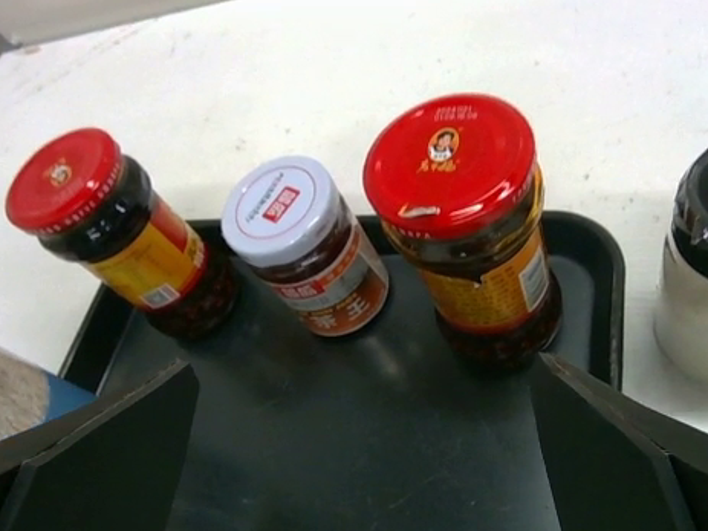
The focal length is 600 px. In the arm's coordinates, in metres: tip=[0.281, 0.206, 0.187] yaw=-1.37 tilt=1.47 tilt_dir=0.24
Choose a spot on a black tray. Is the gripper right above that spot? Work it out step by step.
Black tray: at (364, 505)
Where the gripper would land: (493, 523)
Error right in the image ≈ -0.064 m
Error up in the image ≈ 0.014 m
Image right, in the arm's axes = (cos(yaw), sin(yaw)) = (cos(-1.37), sin(-1.37)) = (0.199, -0.980)
Image up, in the arm's axes = (-sin(yaw), cos(yaw)) = (0.980, 0.199)
Move = error right × image right + error up × image up = -0.064 × (0.199, -0.980) + 0.014 × (0.980, 0.199) = (0.001, 0.066) m
Goal = tip + move = (0.281, 0.206) + (0.001, 0.066) = (0.282, 0.272) m
Length of the move = √(0.001² + 0.066²) = 0.066 m
Lined up (within 0.02 m)? 0.066 ≥ 0.02, so no
